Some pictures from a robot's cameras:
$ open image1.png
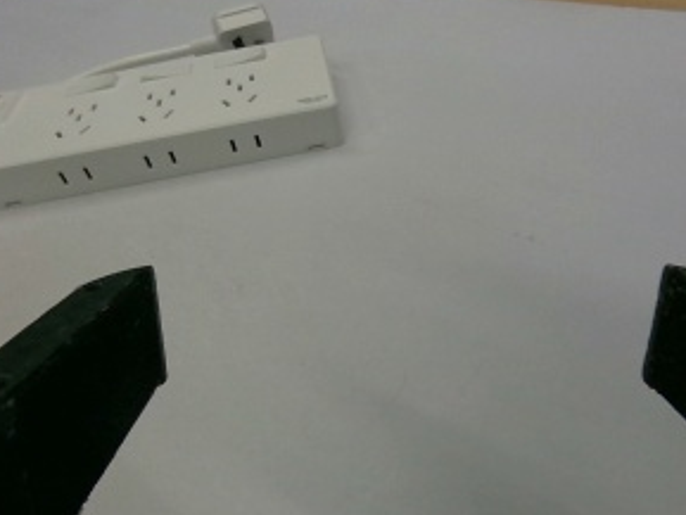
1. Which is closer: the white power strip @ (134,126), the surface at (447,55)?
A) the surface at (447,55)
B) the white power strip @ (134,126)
B
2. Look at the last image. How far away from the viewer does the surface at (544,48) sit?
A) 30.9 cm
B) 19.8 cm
A
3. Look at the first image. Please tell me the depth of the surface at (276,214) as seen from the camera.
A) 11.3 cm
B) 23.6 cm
B
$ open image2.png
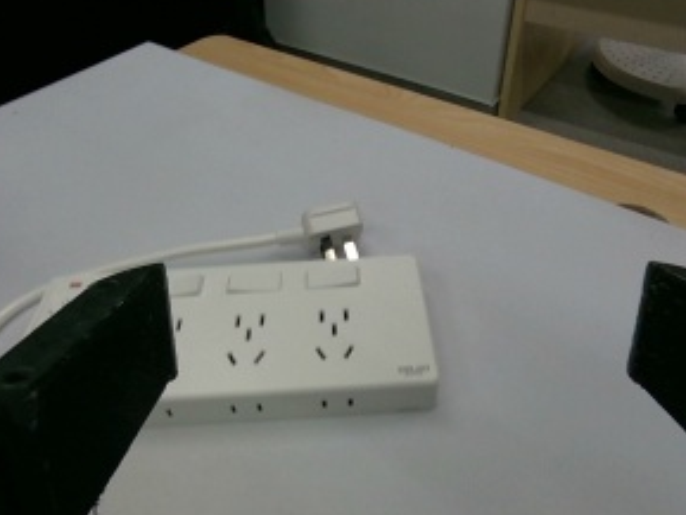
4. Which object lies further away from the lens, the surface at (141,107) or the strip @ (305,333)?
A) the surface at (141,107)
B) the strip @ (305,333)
A
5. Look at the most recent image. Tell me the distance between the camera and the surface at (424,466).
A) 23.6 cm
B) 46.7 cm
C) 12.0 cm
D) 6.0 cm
A
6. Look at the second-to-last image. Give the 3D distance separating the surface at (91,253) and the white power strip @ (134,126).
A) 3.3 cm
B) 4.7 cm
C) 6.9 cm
C
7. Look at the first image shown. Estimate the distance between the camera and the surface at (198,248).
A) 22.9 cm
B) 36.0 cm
A
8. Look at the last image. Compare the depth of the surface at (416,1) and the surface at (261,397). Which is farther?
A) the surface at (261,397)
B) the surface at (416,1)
B
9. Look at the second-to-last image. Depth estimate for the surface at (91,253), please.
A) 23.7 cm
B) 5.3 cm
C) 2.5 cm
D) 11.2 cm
A
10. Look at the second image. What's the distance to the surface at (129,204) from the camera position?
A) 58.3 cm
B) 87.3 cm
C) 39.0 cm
C
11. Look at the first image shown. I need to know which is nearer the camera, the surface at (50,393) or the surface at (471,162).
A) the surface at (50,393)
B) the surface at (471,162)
A
